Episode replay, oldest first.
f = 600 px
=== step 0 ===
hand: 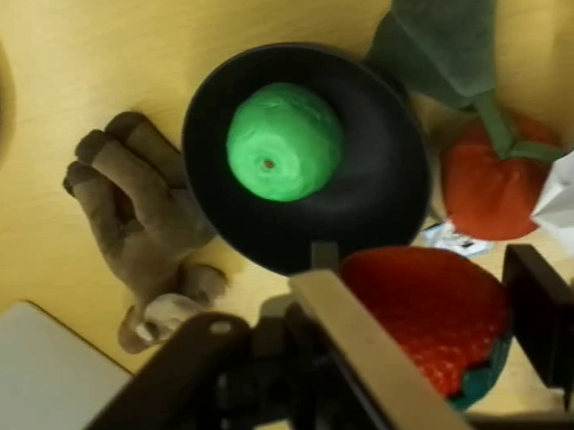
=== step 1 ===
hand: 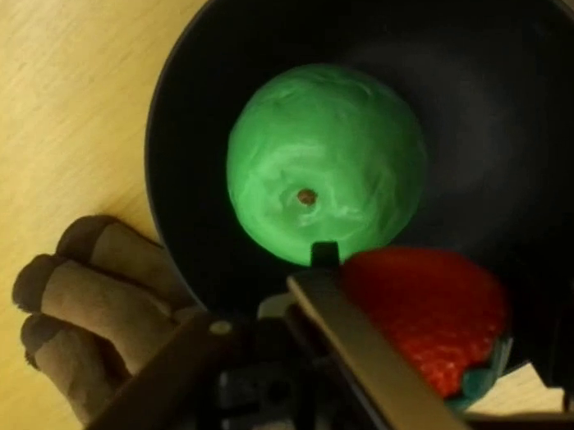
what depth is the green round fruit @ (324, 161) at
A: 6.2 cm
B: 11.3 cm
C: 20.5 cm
C

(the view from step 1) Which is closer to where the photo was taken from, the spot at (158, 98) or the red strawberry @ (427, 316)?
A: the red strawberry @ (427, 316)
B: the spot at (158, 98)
A

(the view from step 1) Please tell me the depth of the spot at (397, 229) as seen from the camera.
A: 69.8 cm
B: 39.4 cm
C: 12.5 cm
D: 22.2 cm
D

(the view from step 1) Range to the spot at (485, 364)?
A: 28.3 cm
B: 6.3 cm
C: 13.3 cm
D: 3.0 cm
C

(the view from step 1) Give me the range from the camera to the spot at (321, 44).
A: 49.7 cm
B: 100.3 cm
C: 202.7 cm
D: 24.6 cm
D

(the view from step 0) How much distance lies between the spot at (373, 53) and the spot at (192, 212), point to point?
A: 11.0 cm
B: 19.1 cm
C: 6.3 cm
B

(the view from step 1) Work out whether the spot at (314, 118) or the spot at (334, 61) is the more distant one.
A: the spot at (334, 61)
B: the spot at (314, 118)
A

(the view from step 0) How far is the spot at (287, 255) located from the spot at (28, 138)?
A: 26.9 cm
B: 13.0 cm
A

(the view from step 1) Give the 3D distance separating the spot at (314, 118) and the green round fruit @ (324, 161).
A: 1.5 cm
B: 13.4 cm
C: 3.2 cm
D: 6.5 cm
A

